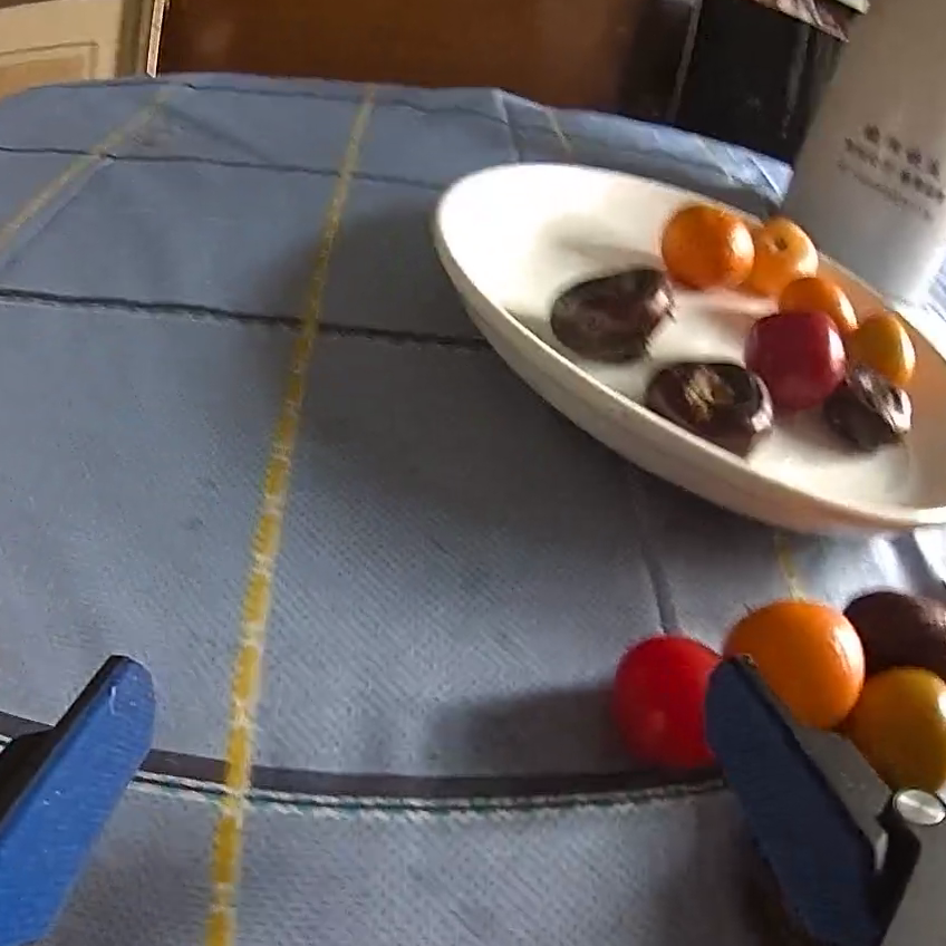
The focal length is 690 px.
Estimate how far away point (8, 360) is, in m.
0.205
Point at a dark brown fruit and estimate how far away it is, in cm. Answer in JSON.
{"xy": [607, 316], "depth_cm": 22.0}
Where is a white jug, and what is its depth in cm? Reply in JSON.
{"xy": [905, 119], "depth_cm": 33.2}
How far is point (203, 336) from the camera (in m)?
0.230
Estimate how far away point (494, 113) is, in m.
0.505
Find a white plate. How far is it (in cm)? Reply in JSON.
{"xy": [527, 231], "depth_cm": 29.9}
